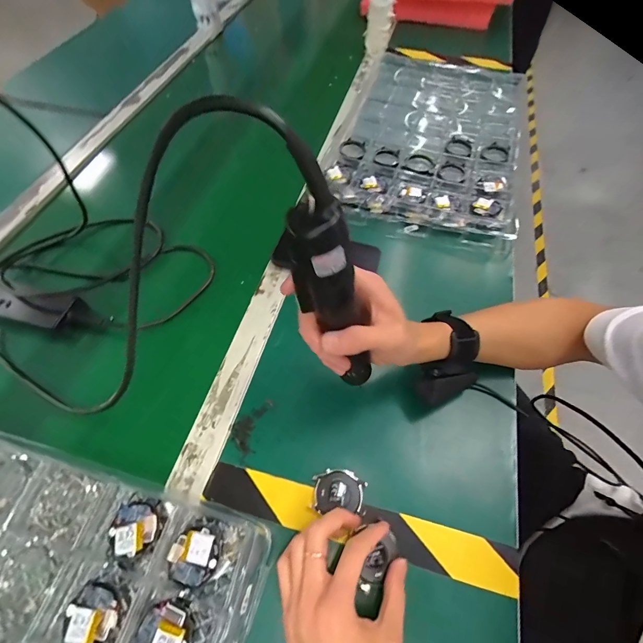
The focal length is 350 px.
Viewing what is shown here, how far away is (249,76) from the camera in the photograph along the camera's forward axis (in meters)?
0.98

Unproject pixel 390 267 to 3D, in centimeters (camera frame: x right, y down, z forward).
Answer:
(11.6, -9.1, 59.6)

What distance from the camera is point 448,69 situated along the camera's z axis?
0.72 meters

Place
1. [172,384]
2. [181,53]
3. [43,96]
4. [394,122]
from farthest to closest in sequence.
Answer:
1. [43,96]
2. [181,53]
3. [394,122]
4. [172,384]

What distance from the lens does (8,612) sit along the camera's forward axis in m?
0.28

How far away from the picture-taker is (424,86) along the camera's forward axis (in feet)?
2.41

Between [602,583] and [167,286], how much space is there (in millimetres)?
692

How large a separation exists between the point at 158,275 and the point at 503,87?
2.461 feet

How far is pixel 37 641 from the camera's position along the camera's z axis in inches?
10.86

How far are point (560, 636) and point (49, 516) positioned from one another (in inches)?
21.10

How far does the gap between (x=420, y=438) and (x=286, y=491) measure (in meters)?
0.19

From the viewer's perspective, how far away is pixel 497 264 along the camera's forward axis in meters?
0.53

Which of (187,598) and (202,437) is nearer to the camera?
(187,598)

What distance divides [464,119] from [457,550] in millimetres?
698

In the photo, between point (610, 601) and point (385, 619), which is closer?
point (385, 619)

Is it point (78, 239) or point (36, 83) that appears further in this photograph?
point (36, 83)

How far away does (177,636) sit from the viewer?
0.27 meters

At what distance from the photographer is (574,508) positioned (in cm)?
44.5

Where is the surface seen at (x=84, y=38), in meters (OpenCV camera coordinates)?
(-0.668, -0.798, 0.996)

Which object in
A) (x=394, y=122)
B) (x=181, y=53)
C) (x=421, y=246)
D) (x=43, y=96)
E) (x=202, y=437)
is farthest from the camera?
(x=43, y=96)

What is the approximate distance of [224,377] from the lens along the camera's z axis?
41.6cm

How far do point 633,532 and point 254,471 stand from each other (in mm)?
430

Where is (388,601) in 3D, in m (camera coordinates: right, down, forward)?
(0.053, 0.223, 0.281)
